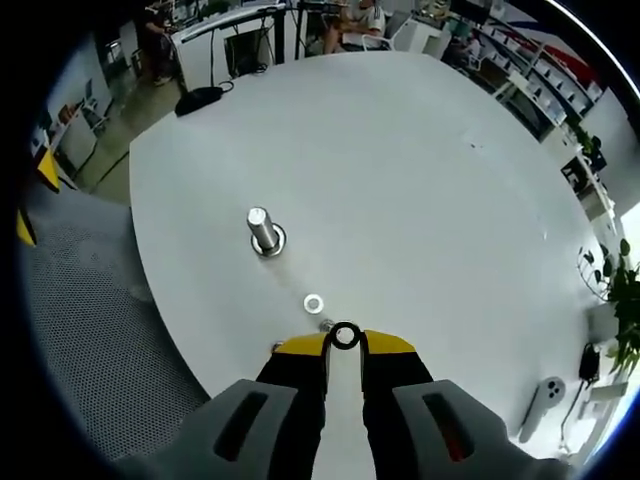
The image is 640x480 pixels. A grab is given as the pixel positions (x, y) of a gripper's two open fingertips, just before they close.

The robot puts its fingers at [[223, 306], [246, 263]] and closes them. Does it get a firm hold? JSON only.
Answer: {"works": false, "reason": "misses"}

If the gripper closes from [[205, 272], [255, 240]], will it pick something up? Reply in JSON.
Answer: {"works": false, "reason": "finger_hits_object"}

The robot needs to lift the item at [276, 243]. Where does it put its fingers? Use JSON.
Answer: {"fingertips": [[244, 242], [284, 223]]}

